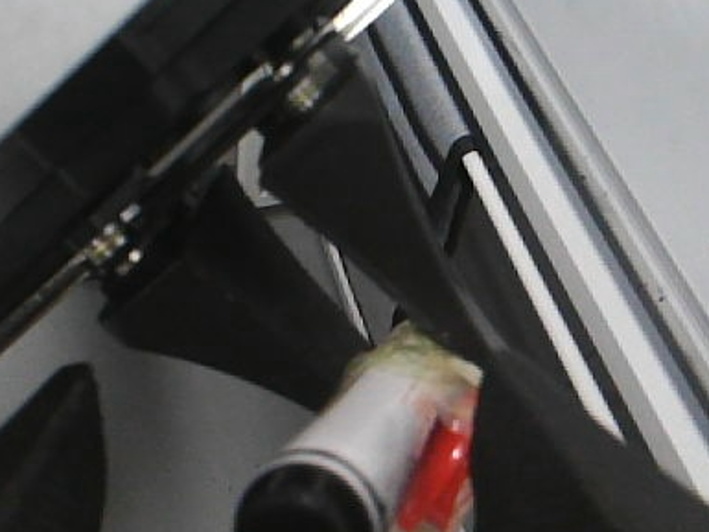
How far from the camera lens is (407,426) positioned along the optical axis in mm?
135

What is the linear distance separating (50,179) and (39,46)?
71 millimetres

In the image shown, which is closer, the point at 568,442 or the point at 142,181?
the point at 568,442

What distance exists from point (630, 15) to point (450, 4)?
167mm

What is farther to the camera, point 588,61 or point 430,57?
point 430,57

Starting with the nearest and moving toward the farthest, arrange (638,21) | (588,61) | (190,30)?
(190,30) → (638,21) → (588,61)

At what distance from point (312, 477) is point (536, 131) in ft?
1.228

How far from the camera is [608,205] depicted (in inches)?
14.97

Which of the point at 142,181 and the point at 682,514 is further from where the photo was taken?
the point at 142,181

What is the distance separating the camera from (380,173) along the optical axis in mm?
148

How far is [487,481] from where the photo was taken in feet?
0.365

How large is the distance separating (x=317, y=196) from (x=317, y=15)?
3.0 centimetres

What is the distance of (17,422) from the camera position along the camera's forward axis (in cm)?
9.2

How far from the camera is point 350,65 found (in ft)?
0.462

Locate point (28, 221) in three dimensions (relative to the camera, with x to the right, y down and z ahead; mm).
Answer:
(-54, -7, 147)

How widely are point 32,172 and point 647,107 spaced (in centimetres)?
26.7

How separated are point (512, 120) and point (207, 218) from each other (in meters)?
0.322

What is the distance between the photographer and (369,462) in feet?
0.363

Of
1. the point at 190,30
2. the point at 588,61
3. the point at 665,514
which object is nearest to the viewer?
the point at 665,514

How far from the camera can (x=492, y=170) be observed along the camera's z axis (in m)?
0.502

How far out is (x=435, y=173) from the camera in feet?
1.824

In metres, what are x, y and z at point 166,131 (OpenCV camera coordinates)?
(-0.030, -0.021, 0.139)

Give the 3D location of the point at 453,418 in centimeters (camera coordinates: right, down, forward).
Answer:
(1.6, 2.4, 14.8)
